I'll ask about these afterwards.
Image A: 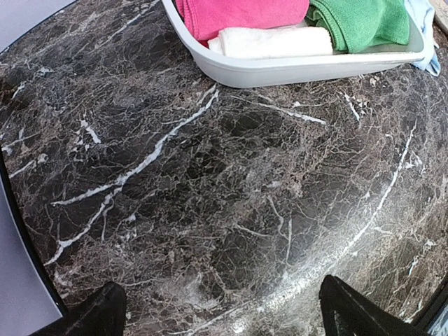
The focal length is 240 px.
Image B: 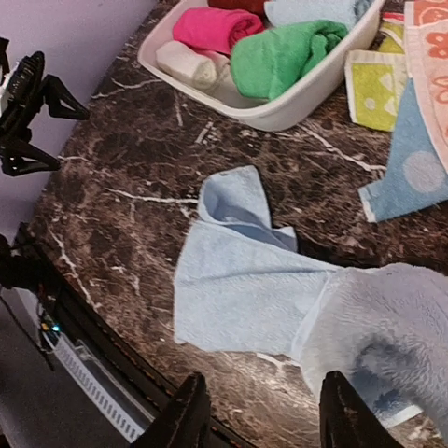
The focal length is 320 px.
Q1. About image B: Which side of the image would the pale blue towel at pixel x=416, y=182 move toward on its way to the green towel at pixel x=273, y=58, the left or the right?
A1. left

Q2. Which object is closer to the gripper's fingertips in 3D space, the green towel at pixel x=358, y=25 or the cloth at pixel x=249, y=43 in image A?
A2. cloth

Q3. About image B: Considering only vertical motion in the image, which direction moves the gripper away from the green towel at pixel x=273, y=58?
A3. down

